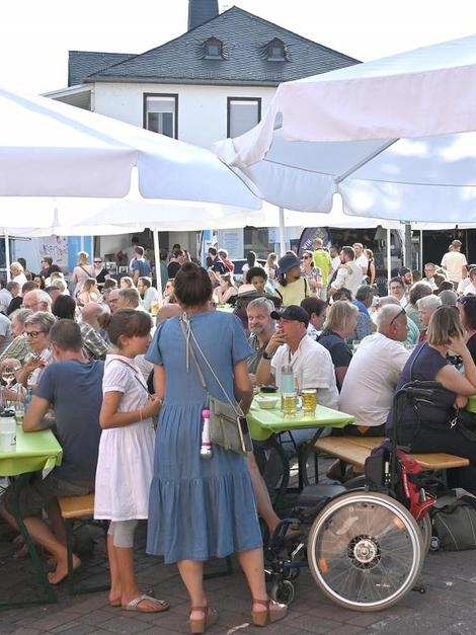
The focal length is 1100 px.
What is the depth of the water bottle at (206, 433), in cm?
480.9
